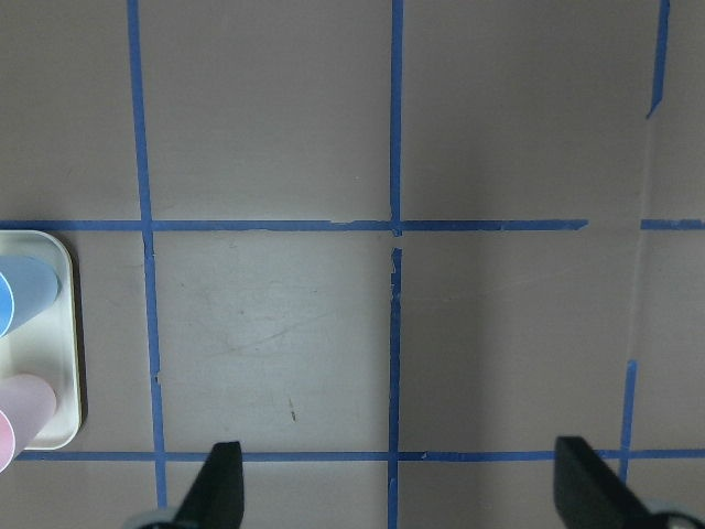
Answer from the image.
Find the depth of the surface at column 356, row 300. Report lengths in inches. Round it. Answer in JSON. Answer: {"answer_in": 20}
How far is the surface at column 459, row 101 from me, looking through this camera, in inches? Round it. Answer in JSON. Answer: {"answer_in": 19}
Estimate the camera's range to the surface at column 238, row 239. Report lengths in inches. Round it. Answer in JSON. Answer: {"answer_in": 19}
